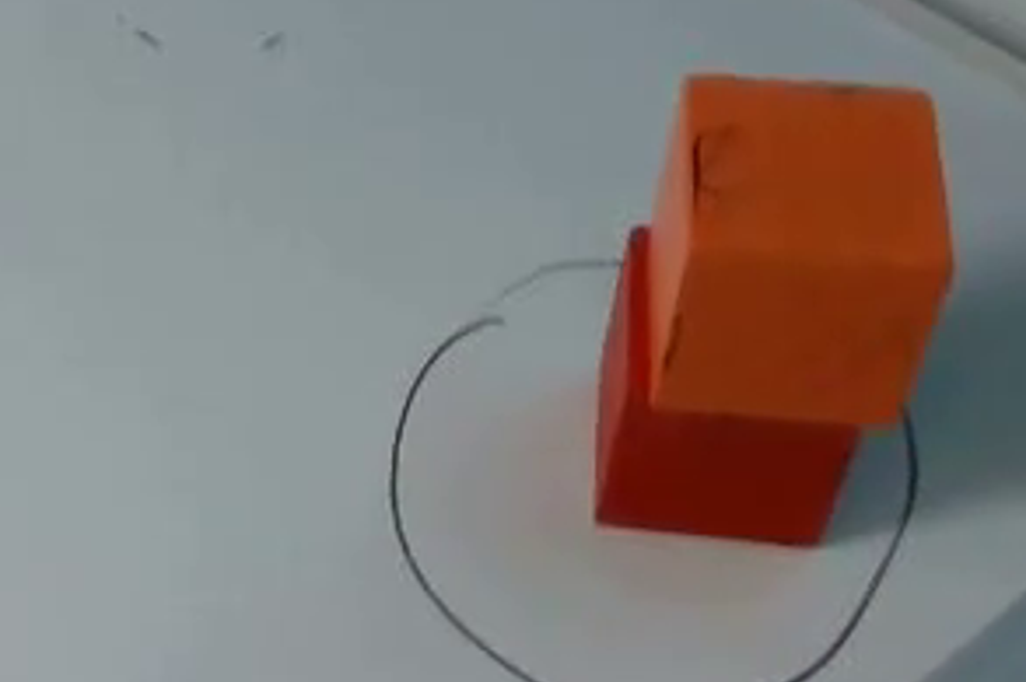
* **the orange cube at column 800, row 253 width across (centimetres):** 6.1
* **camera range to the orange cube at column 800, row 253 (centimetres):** 41.0
